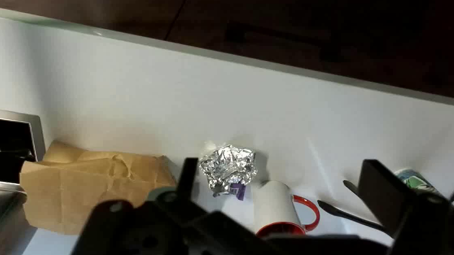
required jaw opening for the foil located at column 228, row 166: 9.5 cm
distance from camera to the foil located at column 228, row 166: 53.1 cm
